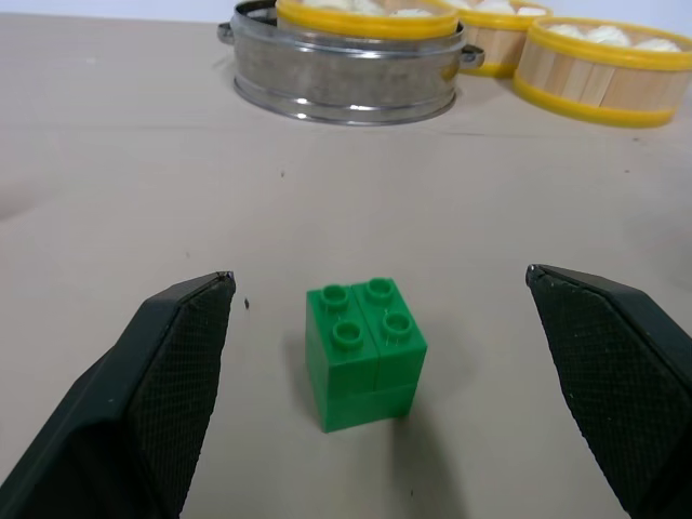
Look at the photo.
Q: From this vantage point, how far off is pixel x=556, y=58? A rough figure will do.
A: 373 mm
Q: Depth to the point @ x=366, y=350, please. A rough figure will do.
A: 120 mm
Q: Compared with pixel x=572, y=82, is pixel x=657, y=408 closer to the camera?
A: Yep
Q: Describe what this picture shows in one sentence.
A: Two black gripper fingers are on either side of a small stack of green toy bricks on a pale tabletop, with round yellow-rimmed baskets and a metal container in the background.
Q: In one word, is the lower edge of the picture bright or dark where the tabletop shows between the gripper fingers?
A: Bright
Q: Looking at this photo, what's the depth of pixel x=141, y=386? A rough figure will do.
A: 59 mm
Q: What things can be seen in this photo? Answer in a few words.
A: Green toy bricks, round steamer baskets, a metal ring-shaped container, black gripper fingers
